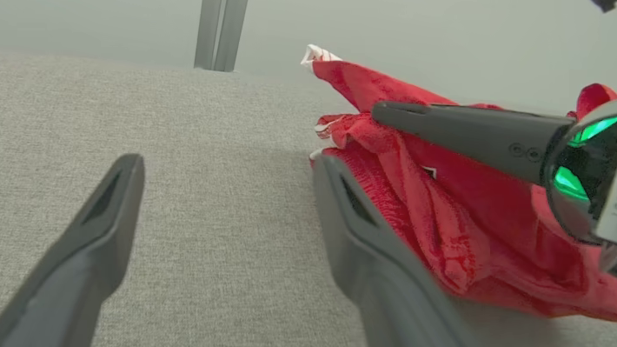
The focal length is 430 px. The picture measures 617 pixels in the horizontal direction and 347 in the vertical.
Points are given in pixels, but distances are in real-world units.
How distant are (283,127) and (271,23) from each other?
0.439 meters

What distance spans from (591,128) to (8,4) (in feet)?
2.506

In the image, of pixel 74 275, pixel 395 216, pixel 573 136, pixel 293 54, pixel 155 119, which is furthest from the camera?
pixel 293 54

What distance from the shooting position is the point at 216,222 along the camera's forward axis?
10.22 inches

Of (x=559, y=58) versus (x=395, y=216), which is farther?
(x=559, y=58)

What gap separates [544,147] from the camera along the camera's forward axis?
0.175 m

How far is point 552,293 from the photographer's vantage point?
0.233 metres

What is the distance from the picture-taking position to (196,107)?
0.366 metres

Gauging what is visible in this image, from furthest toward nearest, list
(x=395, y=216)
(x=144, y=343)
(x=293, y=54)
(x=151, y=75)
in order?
(x=293, y=54)
(x=151, y=75)
(x=395, y=216)
(x=144, y=343)

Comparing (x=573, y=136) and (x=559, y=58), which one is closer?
(x=573, y=136)

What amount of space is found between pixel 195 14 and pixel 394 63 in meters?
0.403

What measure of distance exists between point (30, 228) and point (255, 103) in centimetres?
24.0

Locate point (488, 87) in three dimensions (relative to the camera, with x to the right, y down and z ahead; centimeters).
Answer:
(37.3, -18.4, 98.4)

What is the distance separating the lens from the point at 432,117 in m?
0.205

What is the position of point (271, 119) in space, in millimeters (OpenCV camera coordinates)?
(-33, -49, 383)

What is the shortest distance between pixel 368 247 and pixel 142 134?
0.265m

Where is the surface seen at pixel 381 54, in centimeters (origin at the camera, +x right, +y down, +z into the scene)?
(13.9, -23.2, 85.6)

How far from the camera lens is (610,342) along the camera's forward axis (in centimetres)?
29.4

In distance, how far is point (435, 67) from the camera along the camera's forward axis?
912 mm

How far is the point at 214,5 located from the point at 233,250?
0.572 meters

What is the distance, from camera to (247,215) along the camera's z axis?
0.894 ft

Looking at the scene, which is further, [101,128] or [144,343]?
[101,128]

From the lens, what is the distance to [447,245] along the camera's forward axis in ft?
0.753
